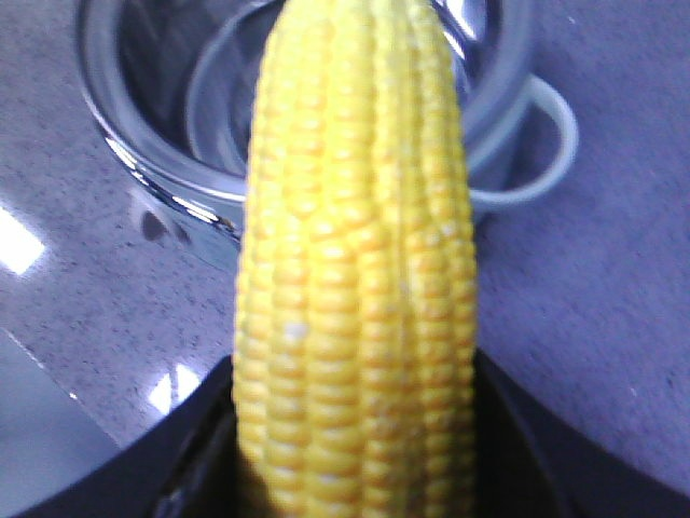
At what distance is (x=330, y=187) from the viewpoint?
0.282 feet

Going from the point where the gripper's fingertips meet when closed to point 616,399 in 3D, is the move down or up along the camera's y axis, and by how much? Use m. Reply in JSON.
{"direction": "down", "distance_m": 0.057}

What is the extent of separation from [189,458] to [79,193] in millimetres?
381

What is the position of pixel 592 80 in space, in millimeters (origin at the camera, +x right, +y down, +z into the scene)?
(185, -123, 396)

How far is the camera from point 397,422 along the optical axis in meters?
0.082

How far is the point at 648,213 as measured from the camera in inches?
13.90

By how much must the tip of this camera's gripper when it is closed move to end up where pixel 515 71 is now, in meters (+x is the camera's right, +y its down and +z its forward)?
(0.075, -0.110, 0.123)

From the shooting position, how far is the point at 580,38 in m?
0.411

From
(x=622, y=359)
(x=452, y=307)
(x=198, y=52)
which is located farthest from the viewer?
(x=198, y=52)

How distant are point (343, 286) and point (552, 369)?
0.279 m

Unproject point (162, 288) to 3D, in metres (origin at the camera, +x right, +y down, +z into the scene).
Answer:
(-0.124, 0.029, 0.369)

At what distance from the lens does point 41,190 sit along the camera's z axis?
0.409 meters

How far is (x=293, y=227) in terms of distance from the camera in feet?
0.282

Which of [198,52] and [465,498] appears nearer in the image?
[465,498]

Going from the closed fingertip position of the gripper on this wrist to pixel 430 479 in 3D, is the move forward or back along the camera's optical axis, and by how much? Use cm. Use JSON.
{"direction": "back", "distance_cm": 3.2}

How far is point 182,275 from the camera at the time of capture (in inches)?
14.60

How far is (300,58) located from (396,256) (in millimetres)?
39

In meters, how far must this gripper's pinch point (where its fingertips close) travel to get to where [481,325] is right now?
0.237

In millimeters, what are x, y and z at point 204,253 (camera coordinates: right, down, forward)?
(-77, 4, 297)

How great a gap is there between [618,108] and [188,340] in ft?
1.123

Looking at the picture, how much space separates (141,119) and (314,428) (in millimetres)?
226

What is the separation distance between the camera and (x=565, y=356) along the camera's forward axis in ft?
1.064

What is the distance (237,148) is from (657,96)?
301 mm

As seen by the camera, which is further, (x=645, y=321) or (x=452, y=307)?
(x=645, y=321)

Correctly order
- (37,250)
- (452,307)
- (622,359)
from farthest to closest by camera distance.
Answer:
(37,250) > (622,359) > (452,307)

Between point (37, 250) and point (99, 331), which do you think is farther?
point (37, 250)

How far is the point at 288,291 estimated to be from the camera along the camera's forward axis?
3.31 inches
